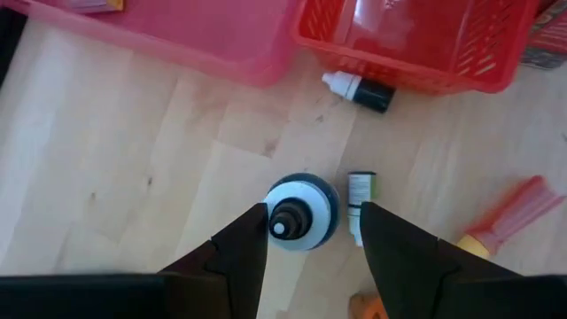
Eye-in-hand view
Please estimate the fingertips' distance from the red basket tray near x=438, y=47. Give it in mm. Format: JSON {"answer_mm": 162}
